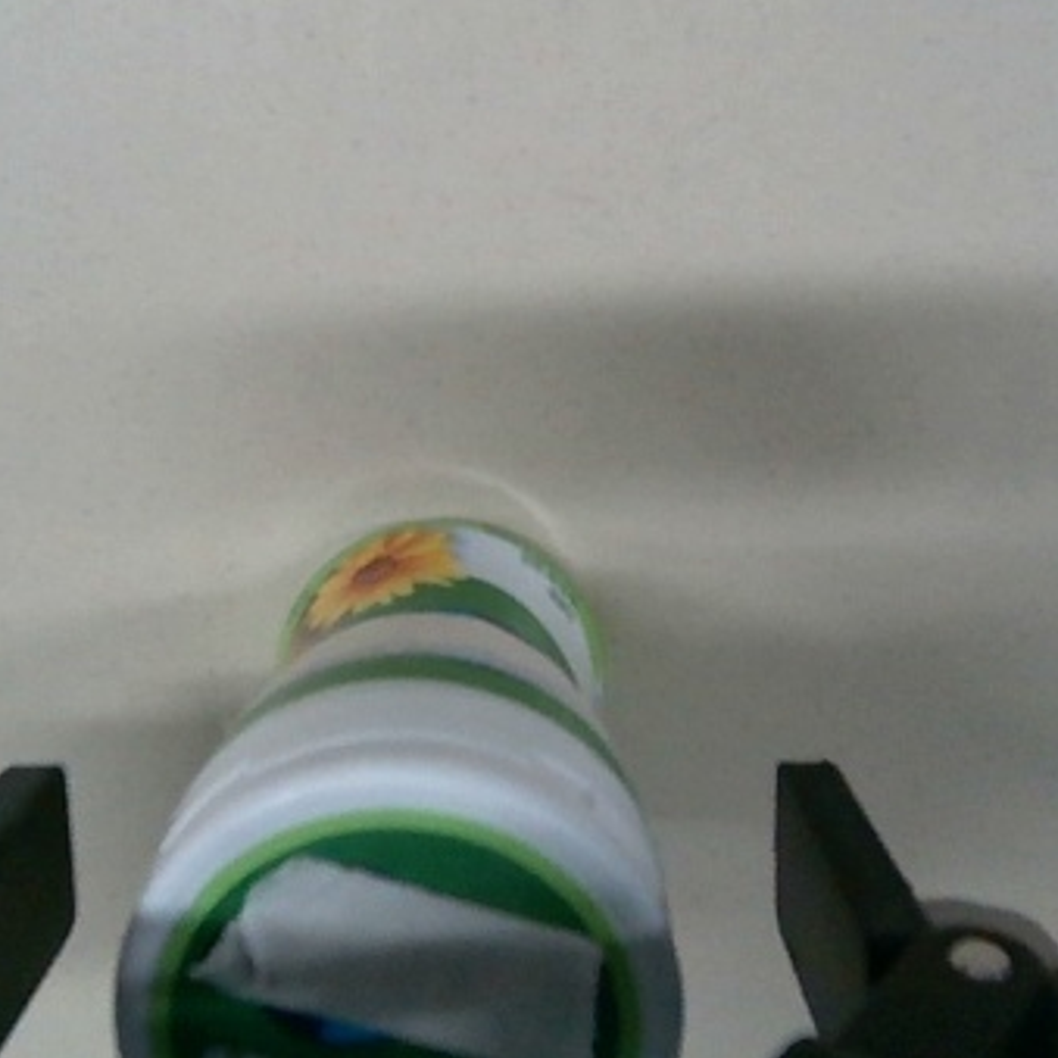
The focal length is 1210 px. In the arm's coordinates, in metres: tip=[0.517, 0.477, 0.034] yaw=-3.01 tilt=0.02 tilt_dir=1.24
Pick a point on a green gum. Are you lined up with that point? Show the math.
Green gum: pixel (413, 891)
Where the gripper would land: (428, 773)
Error right in the picture ~ 0.002 m
Error up in the picture ~ 0.011 m, ignoring height (the point only appears below the landing spot because of the viewpoint)
Picture right, in the arm's axes = (cos(yaw), sin(yaw)) = (cos(-3.01), sin(-3.01)) = (-0.991, -0.131)
Picture up, in the arm's axes = (-sin(yaw), cos(yaw)) = (0.131, -0.991)
Move = error right * picture right + error up * picture up = 0.002 * (-0.991, -0.131) + 0.011 * (0.131, -0.991) = (-0.001, -0.011) m
Goal = tip + move = (0.517, 0.477) + (-0.001, -0.011) = (0.516, 0.466) m
Length of the move = sqrt((-0.001)**2 + (-0.011)**2) = 0.011 m
Lined up (within 0.02 m)? 0.011 < 0.02, so yes
